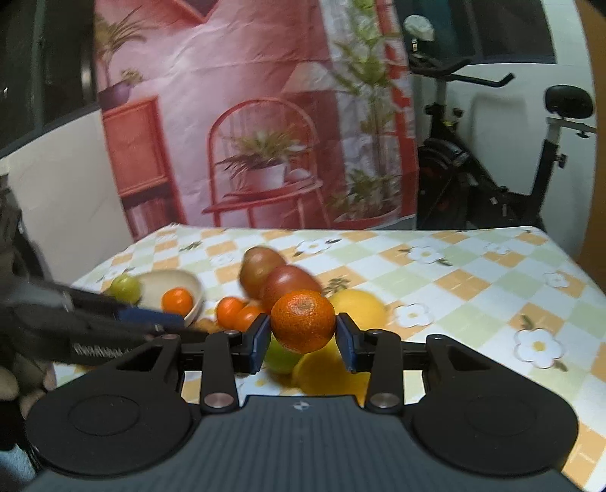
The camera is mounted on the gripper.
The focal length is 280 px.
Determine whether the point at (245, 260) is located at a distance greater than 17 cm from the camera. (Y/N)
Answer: Y.
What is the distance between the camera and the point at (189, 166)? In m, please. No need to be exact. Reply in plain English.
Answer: Measured from the camera, the point at (189, 166) is 0.87 m away.
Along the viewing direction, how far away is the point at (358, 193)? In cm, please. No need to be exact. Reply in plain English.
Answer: In this image, the depth of the point at (358, 193) is roughly 116 cm.
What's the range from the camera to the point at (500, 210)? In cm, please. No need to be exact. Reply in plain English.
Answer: Relative to the camera, the point at (500, 210) sits at a depth of 91 cm.
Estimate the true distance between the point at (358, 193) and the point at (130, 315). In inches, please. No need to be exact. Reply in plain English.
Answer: The 3D distance between the point at (358, 193) and the point at (130, 315) comes to 42 in.
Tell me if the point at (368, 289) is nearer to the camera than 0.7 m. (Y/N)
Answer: Y.
